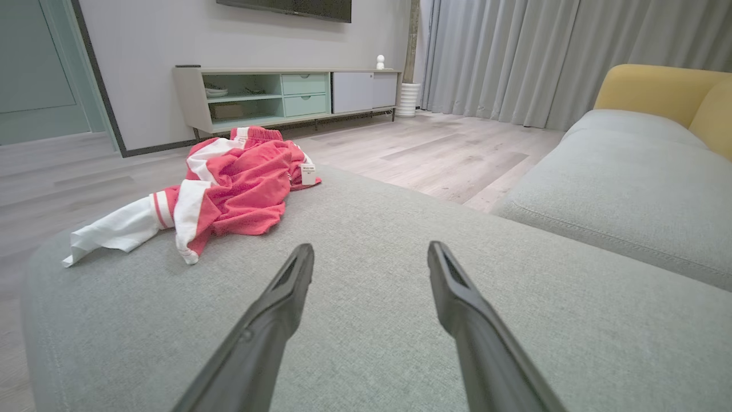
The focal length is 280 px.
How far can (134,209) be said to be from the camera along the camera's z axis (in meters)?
0.32

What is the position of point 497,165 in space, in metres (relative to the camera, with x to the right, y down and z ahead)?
(0.867, -0.418, 1.851)

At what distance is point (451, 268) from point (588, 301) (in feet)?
0.74

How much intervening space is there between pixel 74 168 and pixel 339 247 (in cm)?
215.5

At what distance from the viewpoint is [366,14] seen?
266.9cm

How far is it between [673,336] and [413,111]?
343.6 centimetres

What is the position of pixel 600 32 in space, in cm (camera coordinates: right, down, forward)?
(218.5, -183.3, 249.6)

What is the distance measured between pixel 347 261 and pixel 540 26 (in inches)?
146.13

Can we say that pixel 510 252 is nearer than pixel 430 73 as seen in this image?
Yes

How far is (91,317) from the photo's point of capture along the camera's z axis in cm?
24.3

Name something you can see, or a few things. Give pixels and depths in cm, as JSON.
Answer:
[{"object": "cabinet", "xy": [285, 95], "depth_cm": 201.9}, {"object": "garment", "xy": [234, 183], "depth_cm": 35.8}]

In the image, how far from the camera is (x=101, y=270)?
291mm

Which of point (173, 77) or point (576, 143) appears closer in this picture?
point (576, 143)

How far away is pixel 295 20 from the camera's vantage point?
7.208 ft

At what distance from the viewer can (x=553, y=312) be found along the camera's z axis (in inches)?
8.99

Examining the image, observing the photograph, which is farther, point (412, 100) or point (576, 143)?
point (412, 100)

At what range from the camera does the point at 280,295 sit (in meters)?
0.08

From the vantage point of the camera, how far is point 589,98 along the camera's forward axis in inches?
107.54
